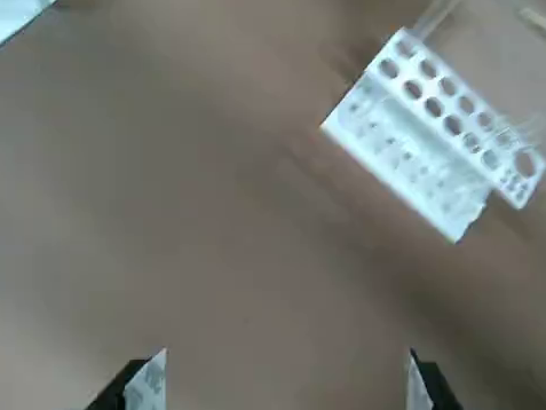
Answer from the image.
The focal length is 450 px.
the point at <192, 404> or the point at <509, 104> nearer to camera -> point at <192, 404>
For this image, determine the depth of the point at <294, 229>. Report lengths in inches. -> 19.2
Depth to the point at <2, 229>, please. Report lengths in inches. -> 16.9
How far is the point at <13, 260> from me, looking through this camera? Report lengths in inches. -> 16.7
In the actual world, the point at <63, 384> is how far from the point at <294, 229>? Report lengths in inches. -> 10.4
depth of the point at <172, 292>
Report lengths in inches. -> 17.6
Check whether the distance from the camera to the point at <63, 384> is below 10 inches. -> no
